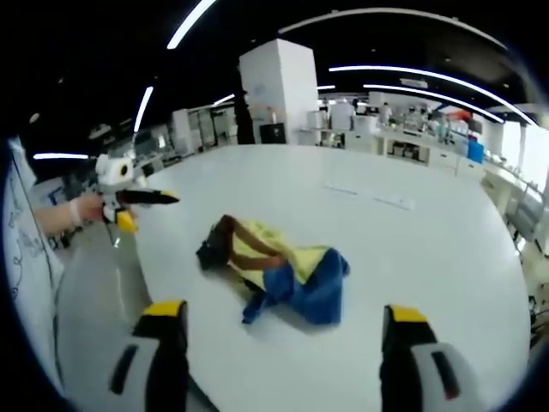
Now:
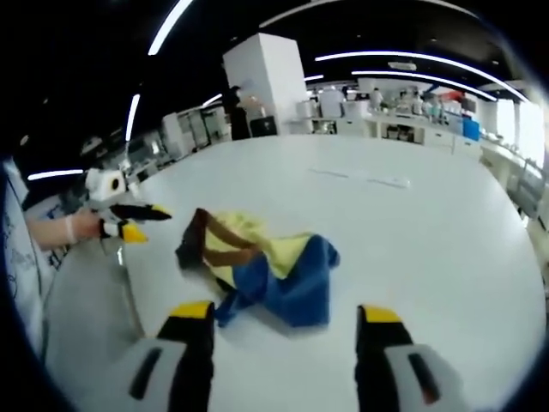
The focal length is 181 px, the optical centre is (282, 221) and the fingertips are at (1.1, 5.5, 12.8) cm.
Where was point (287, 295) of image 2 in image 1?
[309, 298]
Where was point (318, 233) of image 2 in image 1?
[332, 246]
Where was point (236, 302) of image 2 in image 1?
[265, 302]
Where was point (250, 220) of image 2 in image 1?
[268, 229]
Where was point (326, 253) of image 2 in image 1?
[340, 264]
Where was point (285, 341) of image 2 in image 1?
[304, 337]
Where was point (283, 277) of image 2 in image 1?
[303, 283]
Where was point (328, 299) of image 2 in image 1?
[341, 302]
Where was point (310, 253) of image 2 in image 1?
[327, 263]
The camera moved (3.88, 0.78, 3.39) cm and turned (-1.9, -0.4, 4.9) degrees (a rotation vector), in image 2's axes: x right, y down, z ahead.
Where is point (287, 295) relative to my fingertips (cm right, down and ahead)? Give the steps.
In image 1: (309, 298)
Lens distortion: too large to triangulate
Depth ≈ 17.8 cm
Right of the camera ≈ 0.5 cm
Down from the camera ≈ 7.7 cm
From the fingertips = (right, down, depth) − fingertips = (0.5, 7.7, 17.8) − (1.1, 5.5, 12.8) = (-0.6, 2.2, 5.0) cm
Between the fingers? no
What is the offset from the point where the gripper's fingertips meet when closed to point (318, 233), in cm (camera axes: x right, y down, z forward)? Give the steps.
In image 1: (332, 246)
Lens distortion: too large to triangulate
Depth ≈ 30.2 cm
Right of the camera = (x − centre x) × depth ÷ focal length = (318 − 282) × 30.2 ÷ 181 = 6.0 cm
Down from the camera = (y − centre y) × depth ÷ focal length = (233 − 221) × 30.2 ÷ 181 = 2.0 cm
From the fingertips = (right, down, depth) − fingertips = (6.0, 2.0, 30.2) − (1.1, 5.5, 12.8) = (4.9, -3.5, 17.4) cm
Between the fingers? no
